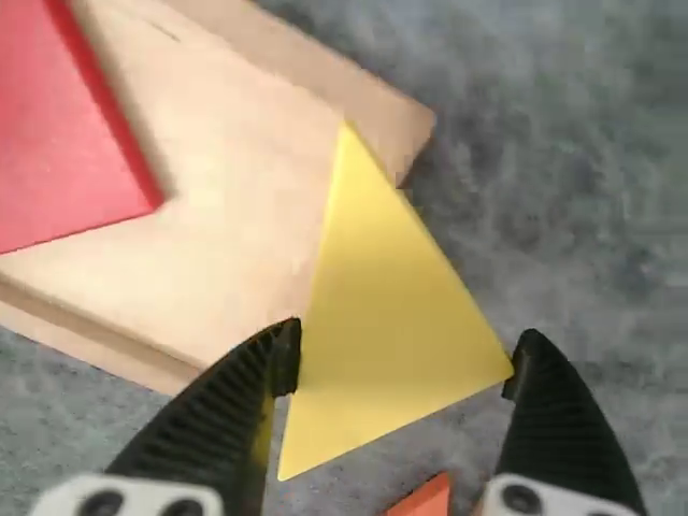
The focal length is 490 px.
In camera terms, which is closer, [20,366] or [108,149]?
[108,149]

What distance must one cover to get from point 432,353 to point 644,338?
0.322 feet

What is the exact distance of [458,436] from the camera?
0.187 meters

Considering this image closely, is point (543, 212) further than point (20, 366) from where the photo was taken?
No

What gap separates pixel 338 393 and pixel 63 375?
4.58 inches

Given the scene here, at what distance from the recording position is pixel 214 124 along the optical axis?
0.135 m

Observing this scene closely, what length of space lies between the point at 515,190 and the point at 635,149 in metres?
0.034

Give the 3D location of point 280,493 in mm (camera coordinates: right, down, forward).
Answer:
(-25, 100, 203)

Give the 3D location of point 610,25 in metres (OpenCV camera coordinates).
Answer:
(0.068, -0.057, 0.123)

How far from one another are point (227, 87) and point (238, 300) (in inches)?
2.64

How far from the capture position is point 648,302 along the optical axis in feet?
0.523

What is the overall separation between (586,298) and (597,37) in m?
0.079

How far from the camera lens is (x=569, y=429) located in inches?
3.48

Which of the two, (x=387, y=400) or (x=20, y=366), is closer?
(x=387, y=400)

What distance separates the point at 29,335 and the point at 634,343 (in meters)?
0.202

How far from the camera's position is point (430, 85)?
13.1 cm

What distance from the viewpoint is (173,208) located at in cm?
14.6

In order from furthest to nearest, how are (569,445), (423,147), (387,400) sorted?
(423,147)
(387,400)
(569,445)

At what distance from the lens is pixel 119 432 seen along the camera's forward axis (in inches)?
7.47

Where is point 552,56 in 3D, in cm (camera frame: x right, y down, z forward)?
(5.5, -5.1, 12.7)

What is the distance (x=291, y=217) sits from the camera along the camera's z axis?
0.483 ft

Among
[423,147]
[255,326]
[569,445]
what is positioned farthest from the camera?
[255,326]

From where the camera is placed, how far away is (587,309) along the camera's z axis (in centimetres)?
16.1
